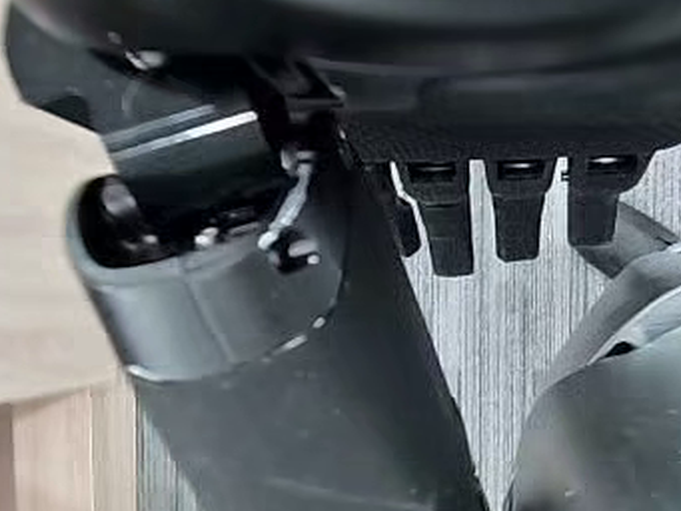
1. Which is nearest the camera out of the point at [32, 362] and the point at [234, 376]? Format: JSON
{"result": "point at [234, 376]"}
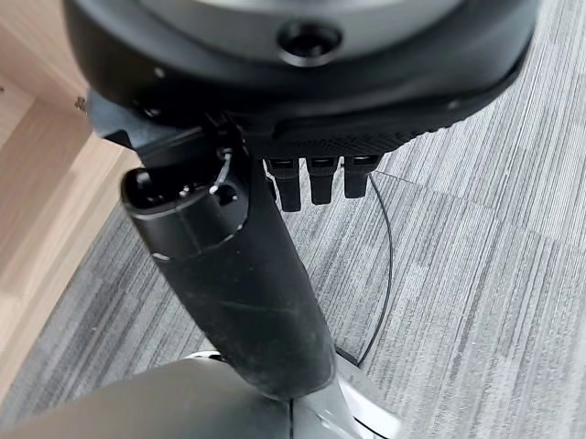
2. Which is nearest the camera out of the point at [31, 246] and the point at [569, 344]? Format: JSON
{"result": "point at [569, 344]"}
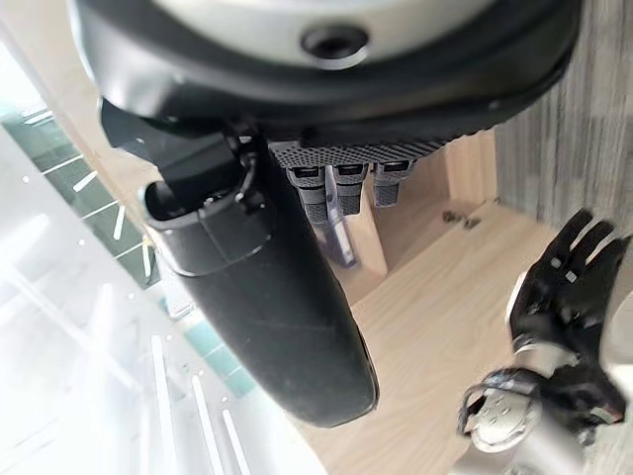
3. Which is nearest the camera out of the point at [348, 177] and the point at [235, 299]? Format: JSON
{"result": "point at [235, 299]"}
